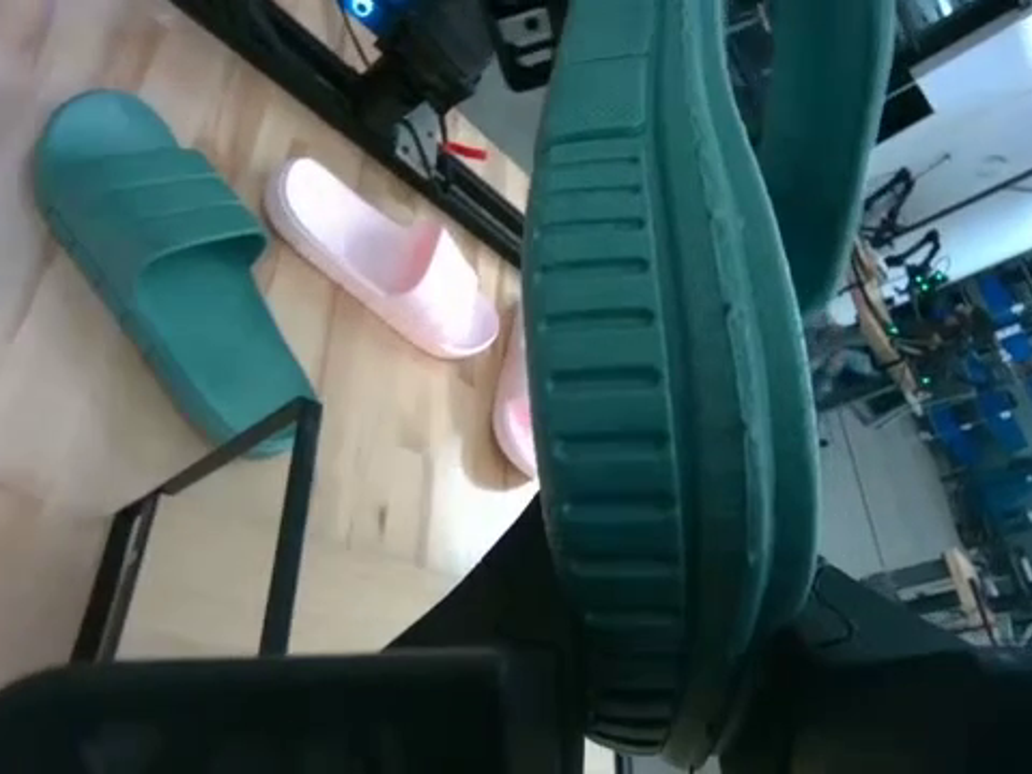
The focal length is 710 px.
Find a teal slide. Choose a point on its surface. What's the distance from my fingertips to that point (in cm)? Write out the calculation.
Where the fingertips would meet: at (648, 501), depth ~ 10.9 cm
Teal slide: at (158, 228), depth ~ 41.7 cm
Forward = object depth - fingertip depth = 41.7 - 10.9 = 30.8 cm
Right of the fingertips ~ -26.3 cm
Down from the fingertips ~ -11.0 cm
Total distance = sqrt(forward**2 + right**2 + down**2) = sqrt(30.8**2 + (-26.3)**2 + (-11.0)**2) = 42.0 cm
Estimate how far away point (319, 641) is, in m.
0.455
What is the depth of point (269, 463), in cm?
43.2
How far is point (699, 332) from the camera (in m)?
0.070
